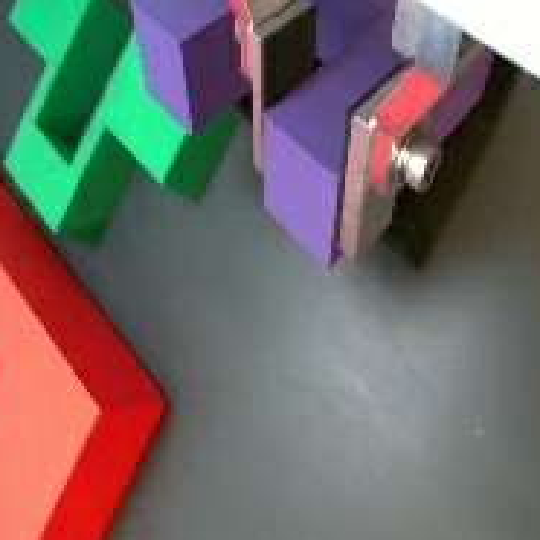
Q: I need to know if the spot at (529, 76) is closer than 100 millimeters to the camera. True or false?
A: False.
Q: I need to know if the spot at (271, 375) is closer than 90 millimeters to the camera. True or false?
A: False.
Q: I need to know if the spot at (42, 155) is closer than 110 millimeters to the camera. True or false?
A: False.
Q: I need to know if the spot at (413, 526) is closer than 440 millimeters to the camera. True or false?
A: True.
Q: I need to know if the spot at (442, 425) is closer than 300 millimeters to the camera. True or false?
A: True.
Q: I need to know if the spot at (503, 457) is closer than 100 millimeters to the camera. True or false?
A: False.
